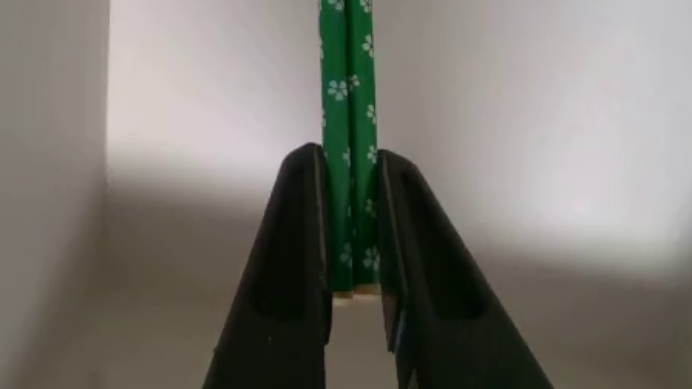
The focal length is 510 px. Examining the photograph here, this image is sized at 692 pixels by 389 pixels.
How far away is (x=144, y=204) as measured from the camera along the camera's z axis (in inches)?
9.97

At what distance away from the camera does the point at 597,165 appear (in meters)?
0.25

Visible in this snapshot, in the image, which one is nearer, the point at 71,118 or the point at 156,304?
the point at 71,118

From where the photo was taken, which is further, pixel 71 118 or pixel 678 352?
pixel 678 352

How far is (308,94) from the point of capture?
22.6cm

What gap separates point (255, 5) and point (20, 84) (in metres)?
0.10

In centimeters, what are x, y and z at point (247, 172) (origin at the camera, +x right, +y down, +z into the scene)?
(-4.9, -1.1, 24.8)

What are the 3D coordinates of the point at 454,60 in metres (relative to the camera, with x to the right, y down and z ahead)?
(0.046, -0.057, 0.218)

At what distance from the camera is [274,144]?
0.784 ft

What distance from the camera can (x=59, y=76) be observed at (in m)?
0.17

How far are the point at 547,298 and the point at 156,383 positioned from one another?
0.679 feet

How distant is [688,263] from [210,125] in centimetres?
25.8

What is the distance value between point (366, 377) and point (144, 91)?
0.528 ft

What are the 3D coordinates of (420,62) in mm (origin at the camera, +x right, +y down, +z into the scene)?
(32, -57, 218)

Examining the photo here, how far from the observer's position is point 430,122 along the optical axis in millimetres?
234

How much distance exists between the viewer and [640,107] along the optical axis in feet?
0.76

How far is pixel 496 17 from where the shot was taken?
208 millimetres

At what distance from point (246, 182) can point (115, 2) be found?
0.10m

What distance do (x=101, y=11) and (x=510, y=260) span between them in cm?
22.8

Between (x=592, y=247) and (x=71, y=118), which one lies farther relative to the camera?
(x=592, y=247)

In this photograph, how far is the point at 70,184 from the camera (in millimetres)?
199
